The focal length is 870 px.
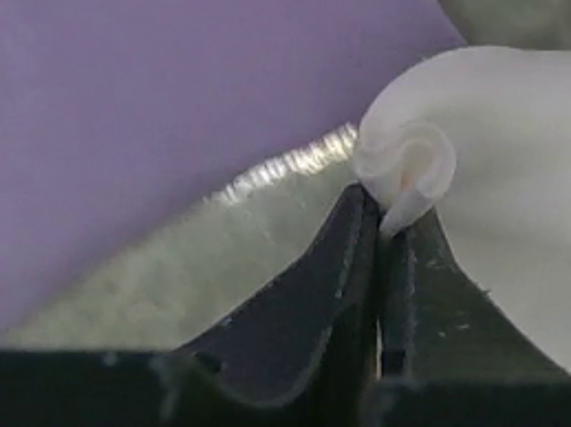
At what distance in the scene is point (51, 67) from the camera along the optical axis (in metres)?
0.243

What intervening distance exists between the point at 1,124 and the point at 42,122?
1.2cm

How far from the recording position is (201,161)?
0.787 ft

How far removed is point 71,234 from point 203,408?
215mm

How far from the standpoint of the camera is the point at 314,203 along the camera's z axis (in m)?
0.257

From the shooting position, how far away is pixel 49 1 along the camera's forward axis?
0.789 ft

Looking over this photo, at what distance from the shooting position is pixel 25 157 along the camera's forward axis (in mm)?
247

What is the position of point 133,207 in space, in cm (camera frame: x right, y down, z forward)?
(-4.0, -0.2, 24.6)

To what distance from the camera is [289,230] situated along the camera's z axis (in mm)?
259

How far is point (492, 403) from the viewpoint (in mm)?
34

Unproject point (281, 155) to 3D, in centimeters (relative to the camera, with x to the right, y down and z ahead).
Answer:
(-0.1, -1.6, 24.0)

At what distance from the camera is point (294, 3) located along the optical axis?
0.228m

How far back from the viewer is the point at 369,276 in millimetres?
108

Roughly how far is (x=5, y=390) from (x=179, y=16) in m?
0.207

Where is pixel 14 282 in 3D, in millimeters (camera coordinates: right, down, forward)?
(-73, 18, 256)
